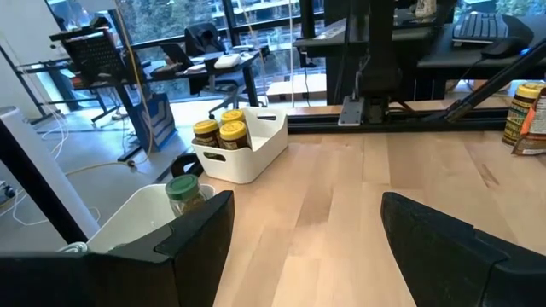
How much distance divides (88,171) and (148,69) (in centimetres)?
119.5

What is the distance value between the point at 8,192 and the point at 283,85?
2899mm

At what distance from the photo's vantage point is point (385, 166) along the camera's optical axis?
20.14 inches

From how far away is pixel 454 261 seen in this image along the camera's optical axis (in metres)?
0.067

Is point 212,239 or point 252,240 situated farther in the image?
point 252,240

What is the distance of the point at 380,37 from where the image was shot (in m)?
0.531

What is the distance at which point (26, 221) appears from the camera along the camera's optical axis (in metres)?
2.052

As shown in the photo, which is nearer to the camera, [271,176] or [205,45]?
[271,176]

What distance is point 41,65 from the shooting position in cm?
357.9

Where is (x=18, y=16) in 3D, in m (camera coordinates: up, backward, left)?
(1.671, -3.286, 3.076)

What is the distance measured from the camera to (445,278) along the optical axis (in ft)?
0.230

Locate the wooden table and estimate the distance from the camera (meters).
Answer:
(358, 212), 0.423 meters

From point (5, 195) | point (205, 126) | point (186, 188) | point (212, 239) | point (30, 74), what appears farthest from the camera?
point (30, 74)

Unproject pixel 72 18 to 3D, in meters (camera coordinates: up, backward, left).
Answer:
(1.700, -3.368, 2.507)

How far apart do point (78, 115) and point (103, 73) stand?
2417 millimetres

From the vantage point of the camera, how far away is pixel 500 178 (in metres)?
0.434

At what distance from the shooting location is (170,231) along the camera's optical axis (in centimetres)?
7.1

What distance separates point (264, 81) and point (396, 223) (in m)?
3.404
